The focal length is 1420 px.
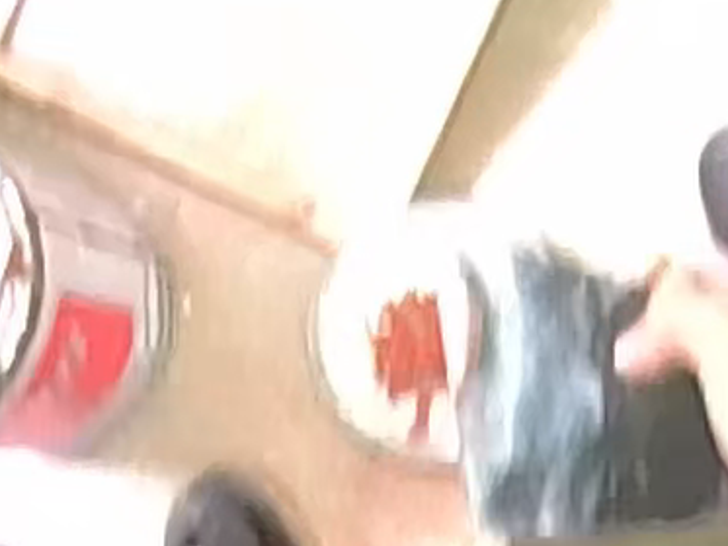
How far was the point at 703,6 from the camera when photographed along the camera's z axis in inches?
32.04

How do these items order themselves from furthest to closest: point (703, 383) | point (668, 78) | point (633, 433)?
point (668, 78), point (633, 433), point (703, 383)

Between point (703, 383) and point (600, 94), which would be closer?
point (703, 383)

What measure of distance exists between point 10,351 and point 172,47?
25.3 cm

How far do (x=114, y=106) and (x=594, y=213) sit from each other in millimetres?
293

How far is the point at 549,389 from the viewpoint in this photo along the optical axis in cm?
46.8

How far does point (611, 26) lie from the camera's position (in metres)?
0.825

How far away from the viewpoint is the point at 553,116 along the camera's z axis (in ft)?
2.723

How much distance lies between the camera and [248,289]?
844 mm

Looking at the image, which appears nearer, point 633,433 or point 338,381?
point 633,433

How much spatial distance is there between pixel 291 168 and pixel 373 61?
0.256ft

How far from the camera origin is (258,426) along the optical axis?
84.9 cm

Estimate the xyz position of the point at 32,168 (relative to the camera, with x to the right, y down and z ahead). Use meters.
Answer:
(-0.202, -0.063, 0.895)

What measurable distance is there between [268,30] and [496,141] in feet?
0.488

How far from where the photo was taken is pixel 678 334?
41.7 centimetres

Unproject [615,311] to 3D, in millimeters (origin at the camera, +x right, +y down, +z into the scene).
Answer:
(81, 12, 453)

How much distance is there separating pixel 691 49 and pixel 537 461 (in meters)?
0.410

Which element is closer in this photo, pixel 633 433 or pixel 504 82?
pixel 633 433

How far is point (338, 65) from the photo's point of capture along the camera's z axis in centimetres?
83.5

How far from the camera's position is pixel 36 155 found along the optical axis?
0.895 m

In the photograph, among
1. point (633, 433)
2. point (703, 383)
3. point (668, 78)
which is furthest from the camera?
point (668, 78)

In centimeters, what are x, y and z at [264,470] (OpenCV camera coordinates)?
(-5.8, 11.7, 84.4)

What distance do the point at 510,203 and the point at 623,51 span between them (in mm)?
110
